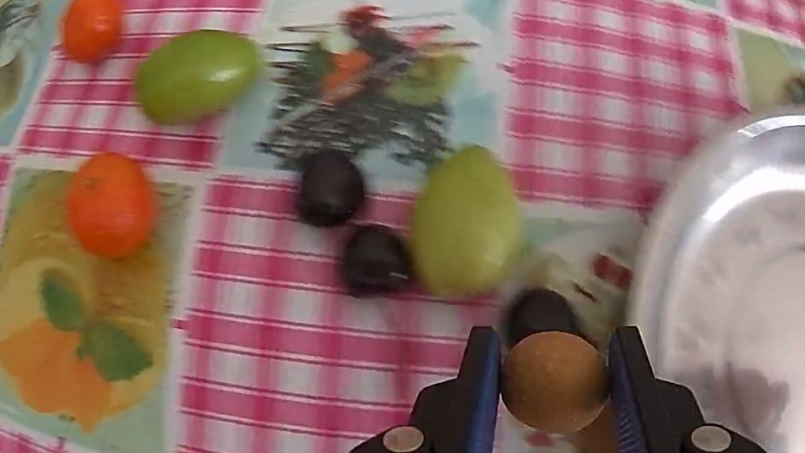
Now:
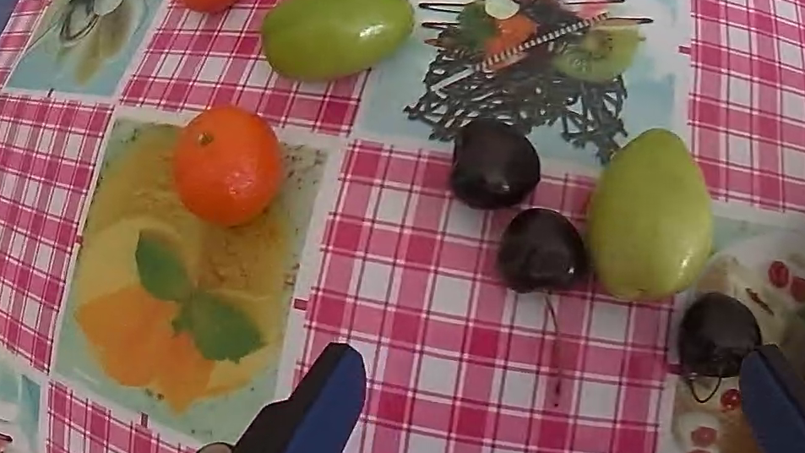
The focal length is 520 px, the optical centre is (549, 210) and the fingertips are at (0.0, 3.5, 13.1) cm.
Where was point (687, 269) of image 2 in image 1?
[501, 268]
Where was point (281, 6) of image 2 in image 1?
[151, 56]
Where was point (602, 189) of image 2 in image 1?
[421, 203]
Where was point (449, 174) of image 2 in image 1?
[296, 199]
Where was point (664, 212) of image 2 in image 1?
[473, 219]
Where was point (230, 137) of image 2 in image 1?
[112, 181]
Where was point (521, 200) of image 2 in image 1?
[354, 218]
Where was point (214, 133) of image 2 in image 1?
[99, 178]
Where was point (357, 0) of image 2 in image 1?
[212, 49]
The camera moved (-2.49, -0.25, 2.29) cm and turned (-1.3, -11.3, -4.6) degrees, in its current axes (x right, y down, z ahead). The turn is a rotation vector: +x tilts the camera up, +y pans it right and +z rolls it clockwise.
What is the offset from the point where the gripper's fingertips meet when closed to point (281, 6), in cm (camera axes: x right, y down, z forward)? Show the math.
Match in image 1: (151, 56)
Lens distortion: too large to triangulate
Estimated depth ~ 15.7 cm
Right of the camera ~ -9.5 cm
Down from the camera ~ -7.2 cm
Offset = (right, down, depth) - fingertips = (-9.5, -7.2, 15.7) - (0.0, 3.5, 13.1) = (-9.5, -10.7, 2.6) cm
Between the fingers? no
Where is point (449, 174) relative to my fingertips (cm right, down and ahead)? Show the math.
Match in image 1: (296, 199)
Lens distortion: too large to triangulate
Estimated depth ~ 16.2 cm
Right of the camera = (x - centre x) * depth / focal length = (449 - 549) * 16.2 / 520 = -3.1 cm
Down from the camera = (y - centre y) * depth / focal length = (174 - 210) * 16.2 / 520 = -1.1 cm
Offset = (right, down, depth) - fingertips = (-3.1, -1.1, 16.2) - (0.0, 3.5, 13.1) = (-3.1, -4.6, 3.1) cm
Between the fingers? no
